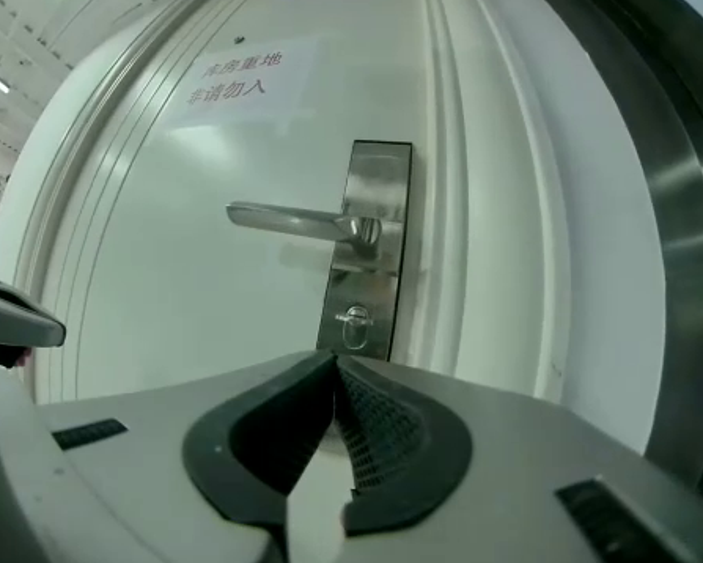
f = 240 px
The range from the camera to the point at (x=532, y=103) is 17.4 cm.
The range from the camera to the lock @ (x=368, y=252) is 22.9 cm.
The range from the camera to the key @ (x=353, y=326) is 22.4 cm.
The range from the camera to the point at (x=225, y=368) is 24.2 cm.
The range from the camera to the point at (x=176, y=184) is 28.6 cm.
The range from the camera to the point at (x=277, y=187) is 26.1 cm.
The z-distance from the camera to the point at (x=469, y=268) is 18.6 cm.
